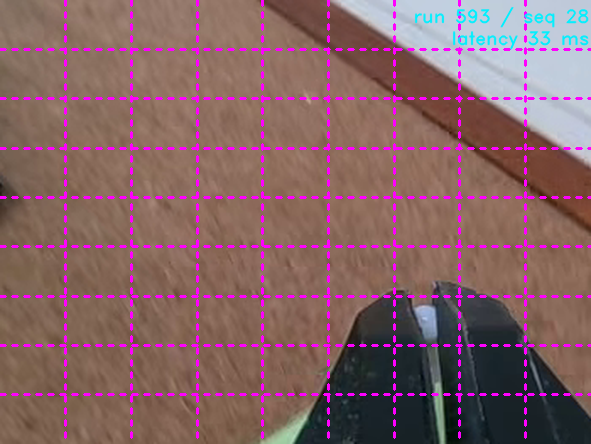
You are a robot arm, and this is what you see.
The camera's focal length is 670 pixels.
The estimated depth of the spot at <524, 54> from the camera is 239 mm.
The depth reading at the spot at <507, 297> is 147 mm.
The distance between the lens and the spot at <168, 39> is 230 mm.
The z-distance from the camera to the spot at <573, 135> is 207 mm.
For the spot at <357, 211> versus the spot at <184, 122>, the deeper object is the spot at <184, 122>.
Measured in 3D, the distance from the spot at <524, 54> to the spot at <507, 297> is 126 mm.
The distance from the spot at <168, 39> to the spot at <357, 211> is 103 mm.
